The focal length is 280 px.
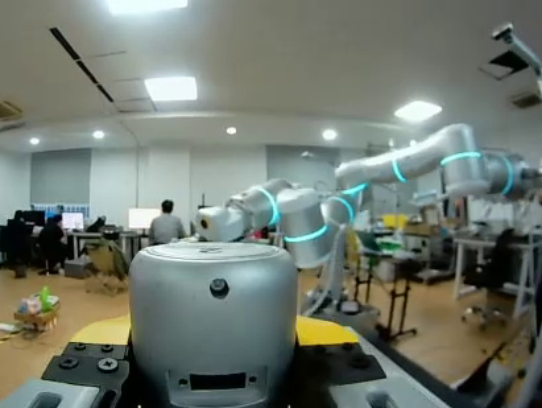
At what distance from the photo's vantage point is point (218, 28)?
2014 mm

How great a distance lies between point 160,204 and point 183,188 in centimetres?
52.8

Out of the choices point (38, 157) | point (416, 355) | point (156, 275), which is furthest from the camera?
point (38, 157)

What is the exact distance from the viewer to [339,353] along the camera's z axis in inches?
3.01

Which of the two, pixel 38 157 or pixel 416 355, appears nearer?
pixel 416 355

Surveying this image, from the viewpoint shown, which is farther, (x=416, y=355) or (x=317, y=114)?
(x=317, y=114)

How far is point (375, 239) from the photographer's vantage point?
2.50m

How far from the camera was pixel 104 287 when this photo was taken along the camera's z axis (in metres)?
3.41

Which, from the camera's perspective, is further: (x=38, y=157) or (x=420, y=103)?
(x=38, y=157)

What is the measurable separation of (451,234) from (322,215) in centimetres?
412.9

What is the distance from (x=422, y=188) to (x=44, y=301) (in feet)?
19.65

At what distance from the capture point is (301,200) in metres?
0.60

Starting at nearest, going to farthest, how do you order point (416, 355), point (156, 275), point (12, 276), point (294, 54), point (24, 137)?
point (156, 275) → point (416, 355) → point (294, 54) → point (12, 276) → point (24, 137)

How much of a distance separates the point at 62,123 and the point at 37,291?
2.58 metres

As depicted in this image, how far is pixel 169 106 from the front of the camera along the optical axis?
3.62 m

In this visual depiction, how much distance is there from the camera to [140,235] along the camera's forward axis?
437.3cm

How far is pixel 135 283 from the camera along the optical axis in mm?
73

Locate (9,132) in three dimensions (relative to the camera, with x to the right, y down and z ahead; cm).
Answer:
(-415.7, -118.0, 293.1)

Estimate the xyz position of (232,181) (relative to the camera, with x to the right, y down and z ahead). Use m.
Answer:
(-0.706, -0.416, 5.149)

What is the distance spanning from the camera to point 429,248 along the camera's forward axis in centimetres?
415.7

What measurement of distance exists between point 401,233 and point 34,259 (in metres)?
6.62

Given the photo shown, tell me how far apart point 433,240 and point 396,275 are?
45.09 inches

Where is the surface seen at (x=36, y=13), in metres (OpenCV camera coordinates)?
(-1.664, -1.462, 1.148)
